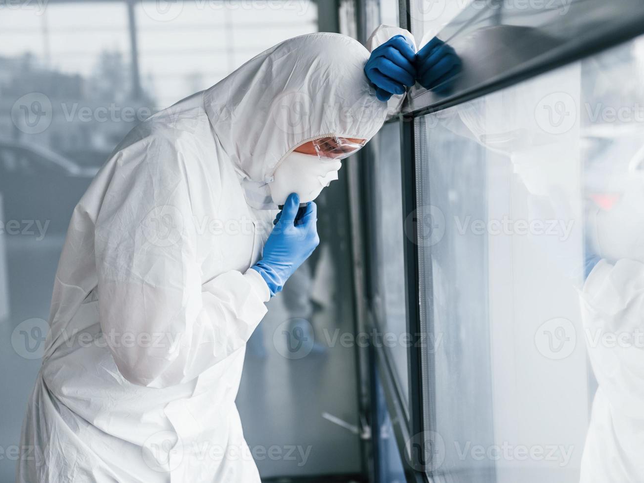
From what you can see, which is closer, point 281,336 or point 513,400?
point 513,400

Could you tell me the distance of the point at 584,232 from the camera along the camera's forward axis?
19.6 inches

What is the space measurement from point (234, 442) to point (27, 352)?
1783 mm

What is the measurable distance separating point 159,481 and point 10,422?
1.86m

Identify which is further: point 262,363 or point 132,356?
point 262,363

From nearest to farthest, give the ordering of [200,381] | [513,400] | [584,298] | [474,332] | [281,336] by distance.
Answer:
1. [584,298]
2. [513,400]
3. [474,332]
4. [200,381]
5. [281,336]

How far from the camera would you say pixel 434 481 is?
1.19 meters

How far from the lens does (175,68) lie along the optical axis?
254 centimetres

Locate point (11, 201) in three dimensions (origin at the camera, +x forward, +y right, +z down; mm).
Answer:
(2512, -1380, -179)

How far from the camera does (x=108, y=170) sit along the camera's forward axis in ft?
3.30

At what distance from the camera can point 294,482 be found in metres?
2.80

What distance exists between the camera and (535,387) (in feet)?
2.25

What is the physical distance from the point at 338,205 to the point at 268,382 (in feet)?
3.05

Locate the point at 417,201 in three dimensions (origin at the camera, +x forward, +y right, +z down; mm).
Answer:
(1153, 196, -83)

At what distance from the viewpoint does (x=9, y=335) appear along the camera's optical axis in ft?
8.42

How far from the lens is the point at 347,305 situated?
2.74m

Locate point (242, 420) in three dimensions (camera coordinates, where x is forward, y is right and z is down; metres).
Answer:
(2.72, -0.38, 0.87)

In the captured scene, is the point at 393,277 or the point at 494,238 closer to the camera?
the point at 494,238

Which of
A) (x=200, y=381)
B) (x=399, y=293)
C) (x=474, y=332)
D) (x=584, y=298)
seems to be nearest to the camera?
(x=584, y=298)

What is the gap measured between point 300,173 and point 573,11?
82 cm

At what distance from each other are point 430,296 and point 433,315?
39 mm

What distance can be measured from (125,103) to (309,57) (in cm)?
175

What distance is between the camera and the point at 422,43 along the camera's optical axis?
43.2 inches
